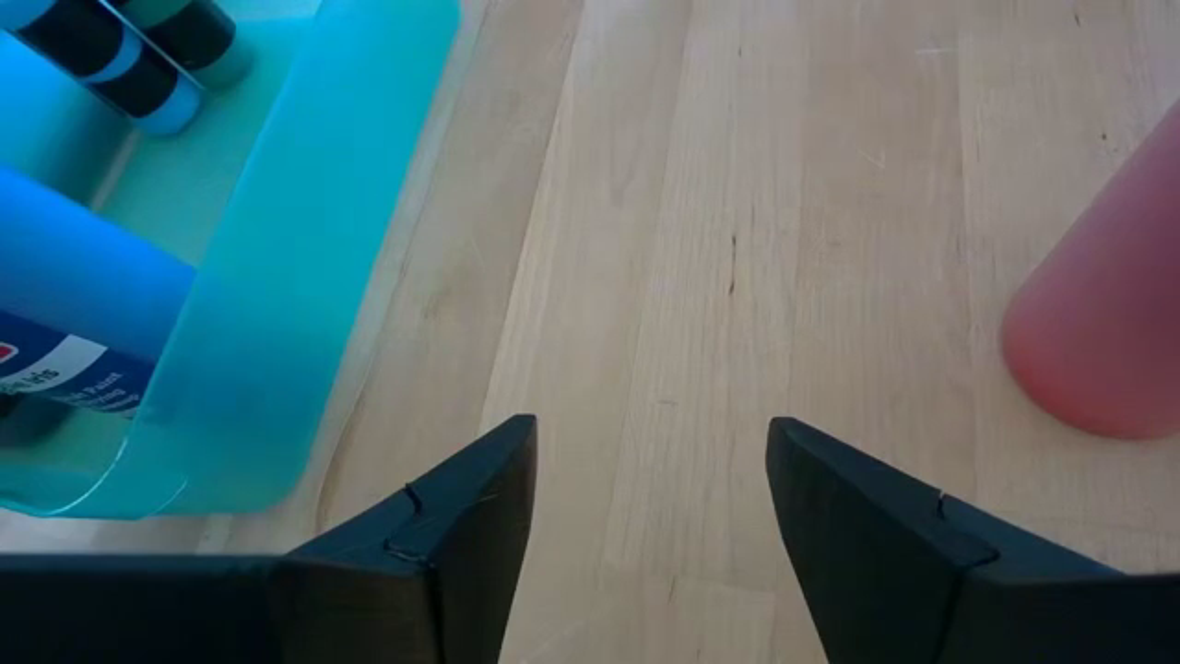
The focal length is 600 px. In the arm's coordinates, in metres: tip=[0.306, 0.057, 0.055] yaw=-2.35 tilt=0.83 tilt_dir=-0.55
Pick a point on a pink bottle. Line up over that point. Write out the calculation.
Pink bottle: pixel (1092, 321)
Where the gripper would land: (689, 504)
Error right in the image: about 0.090 m
Error up in the image: about 0.027 m
Image right, in the arm's axes = (cos(yaw), sin(yaw)) = (cos(-2.35), sin(-2.35)) = (-0.703, -0.711)
Image up, in the arm's axes = (-sin(yaw), cos(yaw)) = (0.711, -0.703)
Move = error right * image right + error up * image up = 0.090 * (-0.703, -0.711) + 0.027 * (0.711, -0.703) = (-0.044, -0.083) m
New position = tip + move = (0.306, 0.057) + (-0.044, -0.083) = (0.262, -0.026) m
Length of the move = sqrt((-0.044)^2 + (-0.083)^2) = 0.094 m
Already lined up (within 0.02 m)? 0.094 >= 0.02, so no
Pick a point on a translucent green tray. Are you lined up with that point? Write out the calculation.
Translucent green tray: pixel (260, 194)
Where the gripper would land: (689, 504)
Error right in the image: about -0.108 m
Error up in the image: about 0.079 m
Image right, in the arm's axes = (cos(yaw), sin(yaw)) = (cos(-2.35), sin(-2.35)) = (-0.703, -0.711)
Image up, in the arm's axes = (-sin(yaw), cos(yaw)) = (0.711, -0.703)
Move = error right * image right + error up * image up = -0.108 * (-0.703, -0.711) + 0.079 * (0.711, -0.703) = (0.132, 0.021) m
New position = tip + move = (0.306, 0.057) + (0.132, 0.021) = (0.438, 0.078) m
Length of the move = sqrt(0.132^2 + 0.021^2) = 0.134 m
Lined up (within 0.02 m)? 0.134 >= 0.02, so no
